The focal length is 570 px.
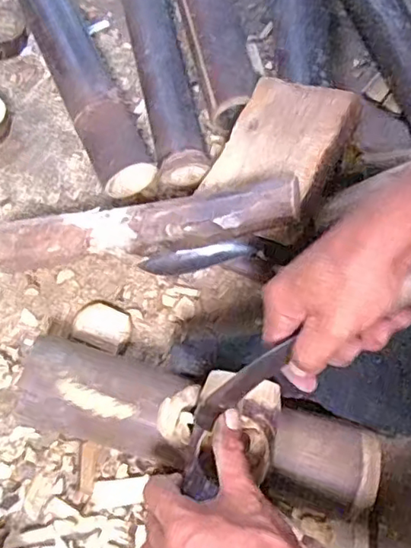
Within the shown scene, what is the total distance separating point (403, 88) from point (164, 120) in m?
0.28

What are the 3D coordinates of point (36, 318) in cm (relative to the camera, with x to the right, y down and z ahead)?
(-16.5, 4.3, 54.8)

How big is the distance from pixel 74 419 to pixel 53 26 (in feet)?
1.43

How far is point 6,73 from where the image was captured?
65.5 centimetres

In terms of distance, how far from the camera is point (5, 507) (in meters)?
0.48

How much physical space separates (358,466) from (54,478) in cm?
25.8

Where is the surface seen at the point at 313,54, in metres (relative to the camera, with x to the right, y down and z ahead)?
(0.118, -0.245, 0.640)

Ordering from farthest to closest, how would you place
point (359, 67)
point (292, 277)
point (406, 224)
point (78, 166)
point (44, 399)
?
point (359, 67) > point (78, 166) > point (44, 399) > point (292, 277) > point (406, 224)

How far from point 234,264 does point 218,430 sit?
8.19 inches

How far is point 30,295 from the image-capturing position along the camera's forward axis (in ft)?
1.83

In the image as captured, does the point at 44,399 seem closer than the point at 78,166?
Yes

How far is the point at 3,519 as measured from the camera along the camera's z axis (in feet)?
1.57

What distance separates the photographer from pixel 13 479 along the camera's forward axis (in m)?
0.49

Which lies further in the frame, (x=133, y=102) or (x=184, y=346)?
(x=133, y=102)

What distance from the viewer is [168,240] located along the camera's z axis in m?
0.51

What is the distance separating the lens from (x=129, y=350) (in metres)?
0.55

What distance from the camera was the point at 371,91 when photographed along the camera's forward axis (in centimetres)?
71.7

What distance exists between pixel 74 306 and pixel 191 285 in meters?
0.12

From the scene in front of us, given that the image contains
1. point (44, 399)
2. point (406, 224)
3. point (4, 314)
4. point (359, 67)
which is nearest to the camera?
point (406, 224)

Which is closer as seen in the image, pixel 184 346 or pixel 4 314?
pixel 184 346

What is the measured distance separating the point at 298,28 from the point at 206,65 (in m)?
0.11

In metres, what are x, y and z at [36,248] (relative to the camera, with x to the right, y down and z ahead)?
(-0.157, -0.023, 0.520)

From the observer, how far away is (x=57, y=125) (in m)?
0.64
